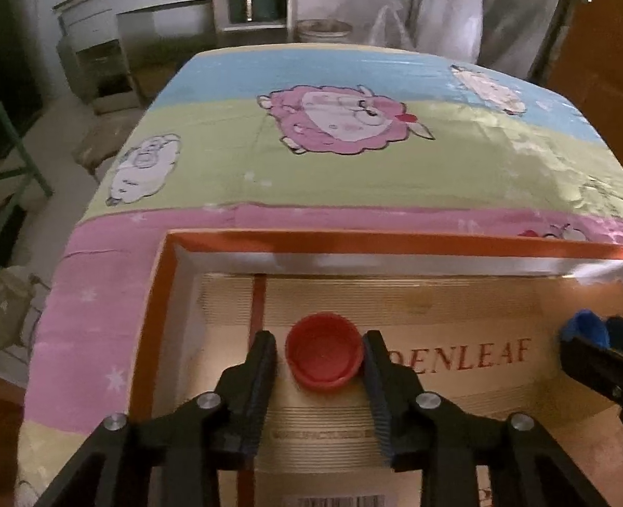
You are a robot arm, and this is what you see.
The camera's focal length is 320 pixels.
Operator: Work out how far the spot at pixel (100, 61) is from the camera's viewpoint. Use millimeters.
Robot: 1188 millimeters
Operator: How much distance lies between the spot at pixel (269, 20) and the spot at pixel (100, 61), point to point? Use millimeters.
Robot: 935 millimeters
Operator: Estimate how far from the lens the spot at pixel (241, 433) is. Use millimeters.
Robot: 70 millimeters
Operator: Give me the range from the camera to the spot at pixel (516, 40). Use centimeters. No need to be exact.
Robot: 85 centimeters
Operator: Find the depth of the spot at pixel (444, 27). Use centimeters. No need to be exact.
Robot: 89 centimeters
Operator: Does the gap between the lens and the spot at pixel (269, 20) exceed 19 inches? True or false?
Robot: true
